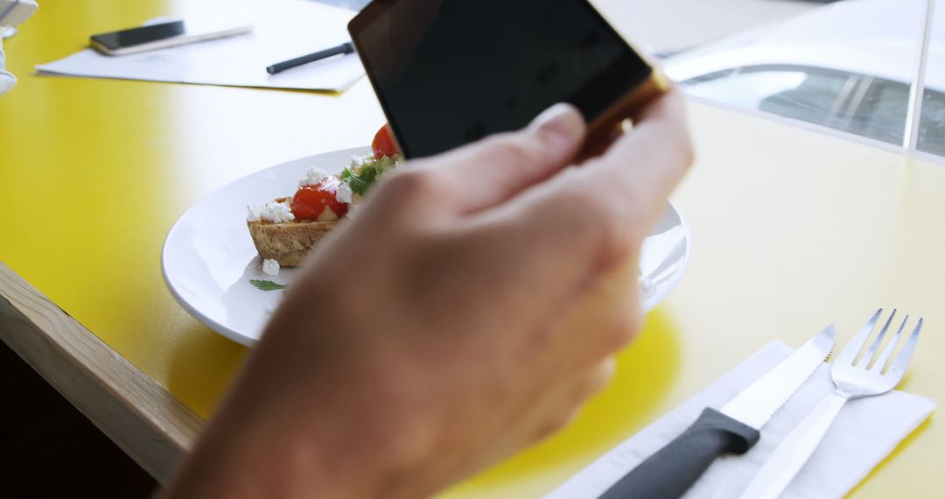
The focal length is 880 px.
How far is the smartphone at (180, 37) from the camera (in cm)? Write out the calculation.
Edges: (96, 50), (250, 25)
Physical size across the view ≈ 27.9 cm
Apparent size = √((250 - 96)² + (50 - 25)²) = 156 px
Distance from the camera = focal length × physical size / apparent size = 880 × 27.9 / 156 = 157.4 cm
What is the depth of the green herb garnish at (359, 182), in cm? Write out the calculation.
Edges: (340, 174), (378, 174)
Physical size across the view ≈ 3.7 cm
Apparent size = 378 - 340 = 38 px
Distance from the camera = focal length × physical size / apparent size = 880 × 3.7 / 38 = 85.7 cm
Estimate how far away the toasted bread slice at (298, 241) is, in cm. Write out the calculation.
Edges: (247, 223), (337, 223)
Physical size across the view ≈ 8.9 cm
Apparent size = 337 - 247 = 90 px
Distance from the camera = focal length × physical size / apparent size = 880 × 8.9 / 90 = 87.0 cm
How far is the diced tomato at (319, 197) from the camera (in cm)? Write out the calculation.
Edges: (289, 205), (348, 205)
Physical size across the view ≈ 5.9 cm
Apparent size = 348 - 289 = 59 px
Distance from the camera = focal length × physical size / apparent size = 880 × 5.9 / 59 = 88.0 cm
